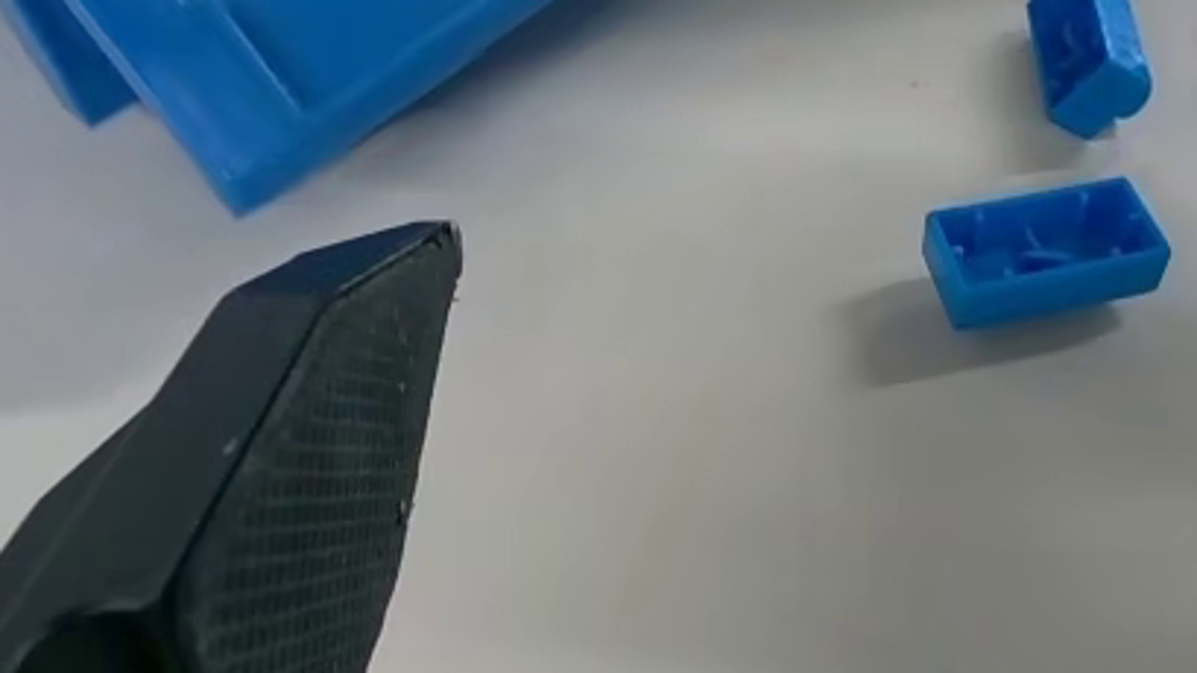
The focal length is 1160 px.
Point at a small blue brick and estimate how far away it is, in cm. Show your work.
Location: (1066, 250)
Edge pixels: (931, 275), (1161, 231)
Size in the image = √((1161 - 931)² + (275 - 231)²) = 234 px
Actual size ≈ 3.4 cm
Distance = focal length · actual size / size in the image = 1160 · 3.4 / 234 = 16.9 cm
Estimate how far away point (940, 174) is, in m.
0.194
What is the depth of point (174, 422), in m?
0.065
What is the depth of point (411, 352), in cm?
8.9
